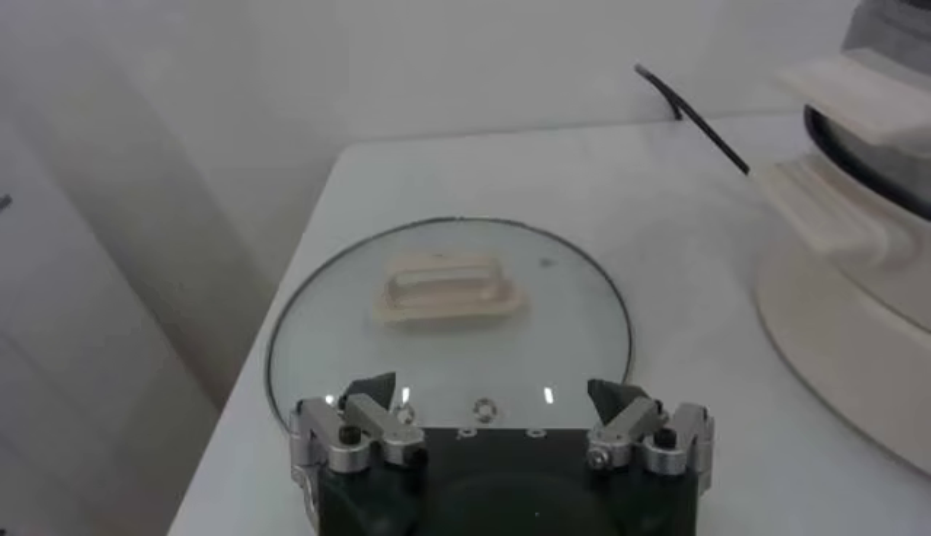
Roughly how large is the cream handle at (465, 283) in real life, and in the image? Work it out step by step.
Actual size ≈ 9.4 cm
Edges: (383, 289), (512, 281)
Size in pixels = √((512 - 383)² + (289 - 281)²) = 129 px
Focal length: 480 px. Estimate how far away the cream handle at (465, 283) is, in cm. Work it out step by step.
Depth = focal length · actual size / size in pixels = 480 · 9.4 / 129 = 35.0 cm
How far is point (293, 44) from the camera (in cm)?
54.7
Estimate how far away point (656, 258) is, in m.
0.414
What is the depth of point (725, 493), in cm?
26.2
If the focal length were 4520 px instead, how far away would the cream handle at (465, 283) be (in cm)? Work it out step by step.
Depth = focal length · actual size / size in pixels = 4520 · 9.4 / 129 = 329.4 cm
